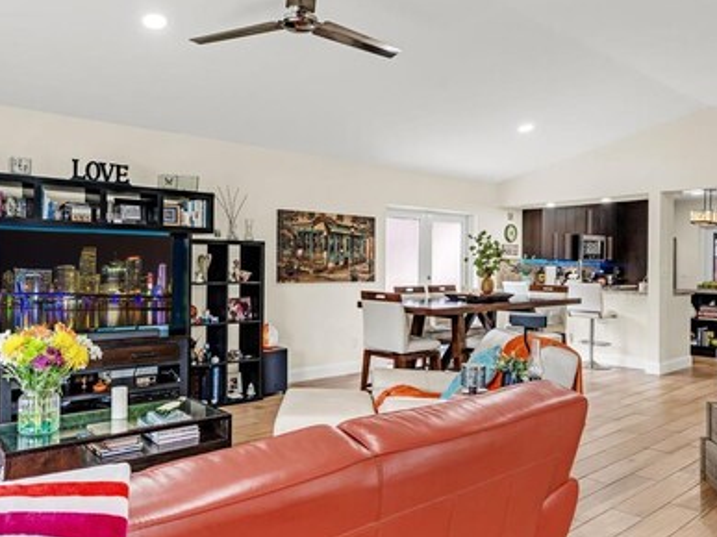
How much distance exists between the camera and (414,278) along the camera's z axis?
7.73m

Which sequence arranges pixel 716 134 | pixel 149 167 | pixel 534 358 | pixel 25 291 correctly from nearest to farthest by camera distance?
pixel 534 358
pixel 25 291
pixel 149 167
pixel 716 134

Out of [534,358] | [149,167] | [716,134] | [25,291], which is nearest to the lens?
[534,358]

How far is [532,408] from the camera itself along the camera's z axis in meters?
1.86

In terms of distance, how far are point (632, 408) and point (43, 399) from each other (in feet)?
15.4

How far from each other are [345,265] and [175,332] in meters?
2.31

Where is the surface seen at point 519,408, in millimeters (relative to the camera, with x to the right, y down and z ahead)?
(473, 416, 1832)

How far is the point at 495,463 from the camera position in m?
1.72

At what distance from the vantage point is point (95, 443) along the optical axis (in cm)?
280

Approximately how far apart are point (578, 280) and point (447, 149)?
263cm

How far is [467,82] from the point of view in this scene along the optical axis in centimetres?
499

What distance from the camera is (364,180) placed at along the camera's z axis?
22.2 feet

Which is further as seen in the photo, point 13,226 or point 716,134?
point 716,134

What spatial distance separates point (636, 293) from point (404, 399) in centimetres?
518

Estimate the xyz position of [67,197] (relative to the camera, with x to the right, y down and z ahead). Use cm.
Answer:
(-226, -55, 447)

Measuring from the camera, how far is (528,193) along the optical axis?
27.0 ft

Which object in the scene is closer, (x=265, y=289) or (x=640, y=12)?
(x=640, y=12)

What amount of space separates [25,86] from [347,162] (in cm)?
336

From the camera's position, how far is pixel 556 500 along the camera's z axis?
6.98 ft

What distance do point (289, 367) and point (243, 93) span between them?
2.78 metres

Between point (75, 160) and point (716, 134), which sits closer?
point (75, 160)

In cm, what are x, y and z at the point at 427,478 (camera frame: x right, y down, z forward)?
(16, 52, 150)

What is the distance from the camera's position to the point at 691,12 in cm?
384
